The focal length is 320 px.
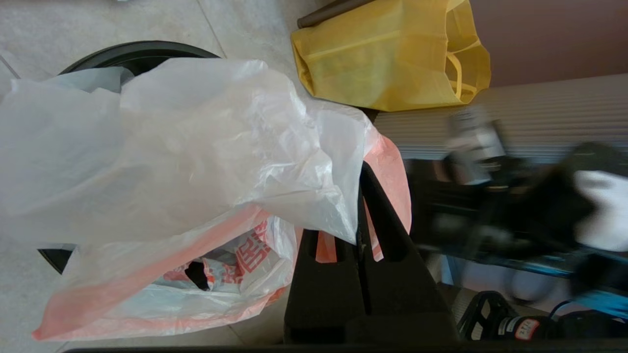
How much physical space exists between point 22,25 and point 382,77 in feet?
1.829

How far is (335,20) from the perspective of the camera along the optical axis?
22.65 inches

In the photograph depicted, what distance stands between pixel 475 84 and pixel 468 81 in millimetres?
22

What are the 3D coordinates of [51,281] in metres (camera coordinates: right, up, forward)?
(-0.399, -0.156, 0.487)

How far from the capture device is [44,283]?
0.481 m

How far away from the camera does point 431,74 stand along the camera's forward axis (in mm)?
535

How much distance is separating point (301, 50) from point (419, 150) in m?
0.321

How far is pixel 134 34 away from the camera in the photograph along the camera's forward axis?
1.746 feet

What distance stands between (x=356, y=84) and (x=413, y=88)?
11.7 centimetres

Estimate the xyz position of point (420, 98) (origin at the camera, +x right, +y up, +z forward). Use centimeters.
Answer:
(20.5, 15.4, 60.7)

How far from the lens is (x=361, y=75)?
2.055 ft

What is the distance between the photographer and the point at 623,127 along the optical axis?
448 mm

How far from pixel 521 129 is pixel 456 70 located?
6.30 inches

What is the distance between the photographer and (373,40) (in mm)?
552

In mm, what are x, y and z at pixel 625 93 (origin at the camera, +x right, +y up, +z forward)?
(456, 124, 462)

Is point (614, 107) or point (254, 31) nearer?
point (614, 107)

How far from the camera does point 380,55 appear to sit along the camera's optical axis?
0.568 metres

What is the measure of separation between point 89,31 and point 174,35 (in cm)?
13.3

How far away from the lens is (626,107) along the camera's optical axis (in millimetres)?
454

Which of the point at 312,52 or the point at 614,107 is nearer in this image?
the point at 614,107
